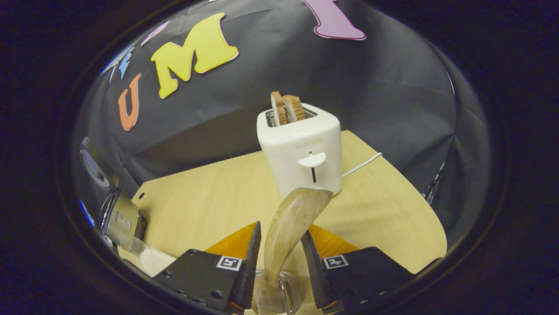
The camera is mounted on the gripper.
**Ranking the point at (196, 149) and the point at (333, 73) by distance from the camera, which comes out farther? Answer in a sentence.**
The point at (196, 149) is farther.

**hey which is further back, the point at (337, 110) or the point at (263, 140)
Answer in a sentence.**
The point at (337, 110) is further away.

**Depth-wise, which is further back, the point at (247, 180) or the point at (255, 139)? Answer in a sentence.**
The point at (255, 139) lies farther out.

